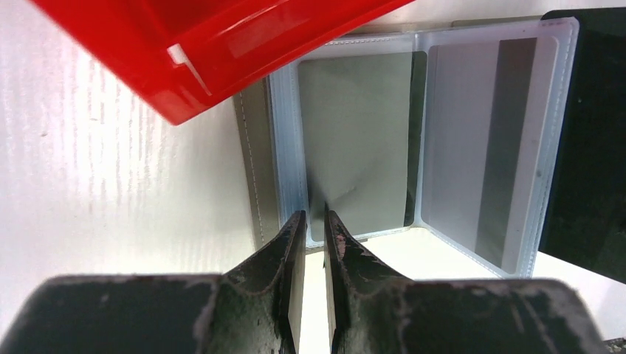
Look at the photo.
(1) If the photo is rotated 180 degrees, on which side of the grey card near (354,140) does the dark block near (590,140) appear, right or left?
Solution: left
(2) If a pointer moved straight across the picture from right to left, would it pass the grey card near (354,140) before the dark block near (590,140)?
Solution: no
